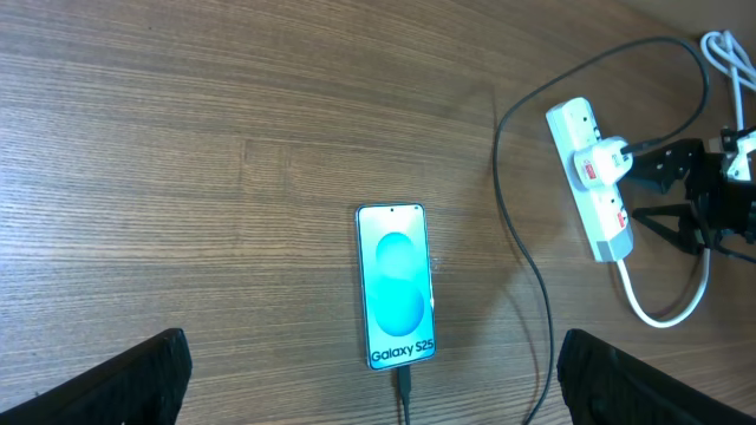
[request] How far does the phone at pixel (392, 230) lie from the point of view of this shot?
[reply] ~35.5 cm
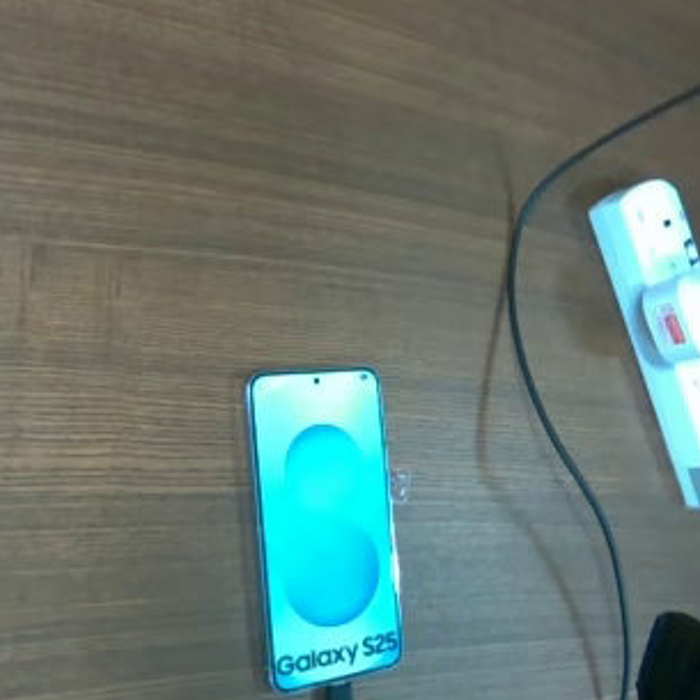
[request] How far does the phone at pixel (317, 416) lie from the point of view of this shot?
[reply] ~35.5 cm
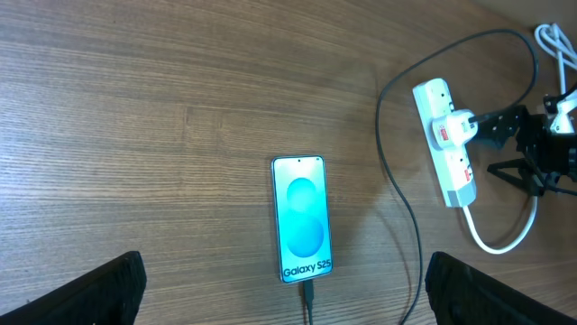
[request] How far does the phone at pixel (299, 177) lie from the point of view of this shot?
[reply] ~35.4 cm
